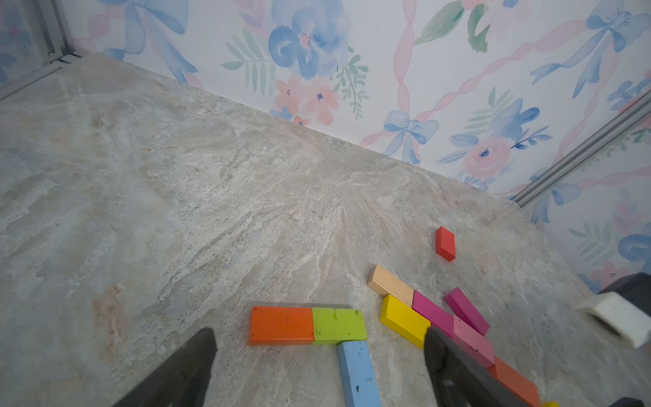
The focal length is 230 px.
How far the fingers are from the pink block near x=464, y=310? Give it in inches. Number only.
11.9
how far is the orange block near x=281, y=325 away from the gripper tips
Give it in inches. Number only.
5.2
Estimate the distance between the fingertips and the yellow block near x=398, y=317. Give it in inches. Number only.
7.9
fingertips to the green block near x=337, y=324, forward component along the gripper's pointing direction only? Give it in inches. Number only.
3.7
Should the TCP slide left or right to align with the green block near x=337, y=324?
right
